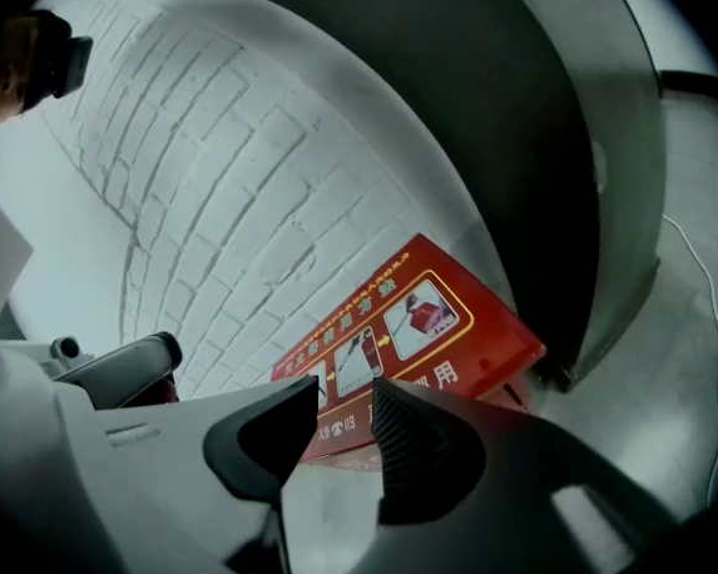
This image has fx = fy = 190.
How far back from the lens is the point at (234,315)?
35.2cm, roughly.
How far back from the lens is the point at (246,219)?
26.8cm, roughly.
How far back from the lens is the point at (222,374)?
44.2cm, roughly.
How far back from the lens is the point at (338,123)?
21.7cm, roughly.
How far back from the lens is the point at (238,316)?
35.4cm, roughly.
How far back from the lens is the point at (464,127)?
15.7cm, roughly.
